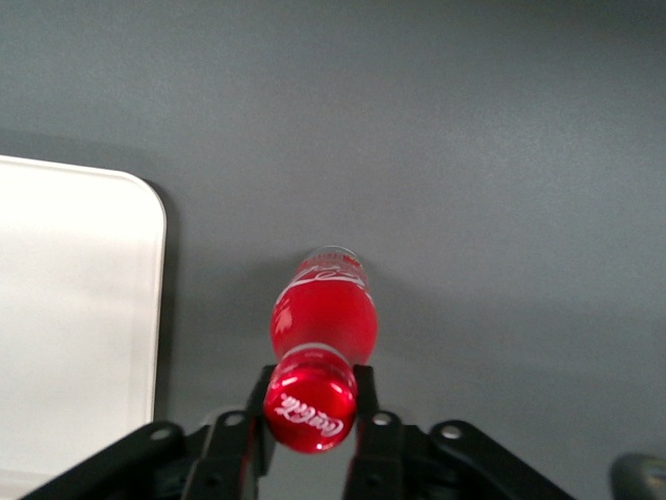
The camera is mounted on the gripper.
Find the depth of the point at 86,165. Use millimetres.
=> 281 millimetres
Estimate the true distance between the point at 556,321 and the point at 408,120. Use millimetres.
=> 185 millimetres
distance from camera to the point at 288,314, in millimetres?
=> 171 millimetres
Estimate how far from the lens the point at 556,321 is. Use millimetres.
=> 298 millimetres
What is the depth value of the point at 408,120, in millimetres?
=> 279 millimetres
